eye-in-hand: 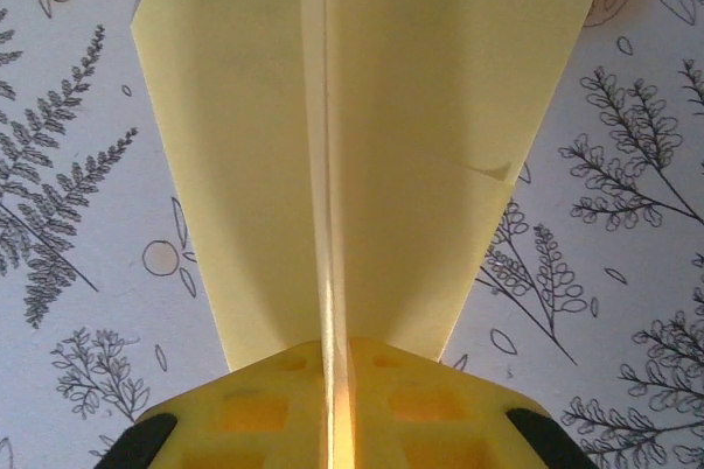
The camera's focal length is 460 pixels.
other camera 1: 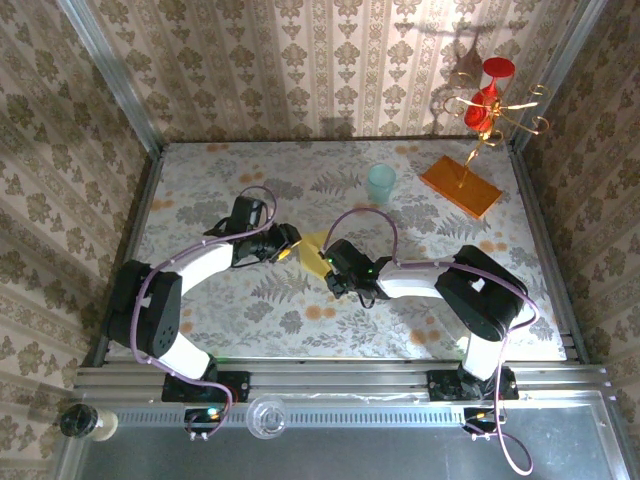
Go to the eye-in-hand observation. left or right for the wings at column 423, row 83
Right
